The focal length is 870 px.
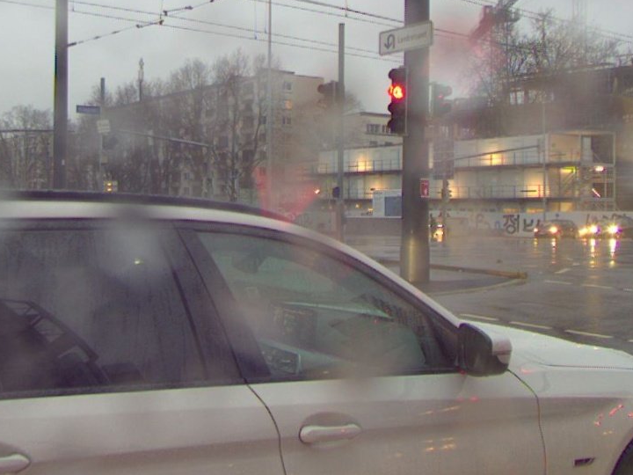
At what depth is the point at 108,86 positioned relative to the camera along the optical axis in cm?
2272

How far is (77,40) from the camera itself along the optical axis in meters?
22.2

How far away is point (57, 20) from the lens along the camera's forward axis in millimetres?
21961

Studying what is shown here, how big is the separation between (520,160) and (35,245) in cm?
8105

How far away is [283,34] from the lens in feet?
49.5

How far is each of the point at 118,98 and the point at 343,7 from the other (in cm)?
943

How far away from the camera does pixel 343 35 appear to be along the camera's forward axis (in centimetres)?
1532

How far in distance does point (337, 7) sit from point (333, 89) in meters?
1.69

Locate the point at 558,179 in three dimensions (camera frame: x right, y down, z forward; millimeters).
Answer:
(20640, -5003, 80984)

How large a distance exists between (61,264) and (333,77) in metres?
14.7

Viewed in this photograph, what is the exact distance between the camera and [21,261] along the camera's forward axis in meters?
2.11

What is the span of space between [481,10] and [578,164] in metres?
67.6

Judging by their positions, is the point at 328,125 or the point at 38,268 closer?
the point at 38,268

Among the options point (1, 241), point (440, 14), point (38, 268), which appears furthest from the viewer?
point (440, 14)

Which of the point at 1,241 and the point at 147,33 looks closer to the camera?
the point at 1,241

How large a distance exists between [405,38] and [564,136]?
2737 inches

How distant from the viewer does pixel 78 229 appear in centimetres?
222

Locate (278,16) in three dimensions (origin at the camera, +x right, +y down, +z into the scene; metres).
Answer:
(-0.67, -3.70, 15.08)

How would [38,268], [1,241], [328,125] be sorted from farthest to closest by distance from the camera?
[328,125], [38,268], [1,241]

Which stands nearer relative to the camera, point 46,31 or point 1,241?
point 1,241

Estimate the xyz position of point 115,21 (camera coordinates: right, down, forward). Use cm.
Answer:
(-531, -554, 2238)

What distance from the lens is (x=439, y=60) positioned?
49.0 ft

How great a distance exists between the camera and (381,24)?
1528 cm
